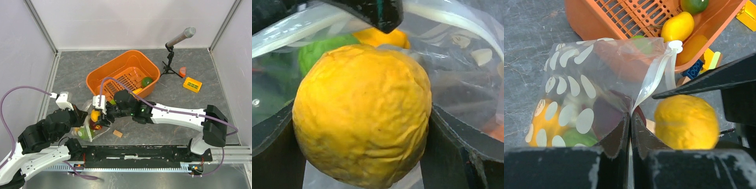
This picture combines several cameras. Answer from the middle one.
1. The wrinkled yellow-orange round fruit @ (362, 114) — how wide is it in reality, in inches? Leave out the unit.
2.0
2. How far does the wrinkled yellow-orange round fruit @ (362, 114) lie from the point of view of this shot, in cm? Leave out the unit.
8.9
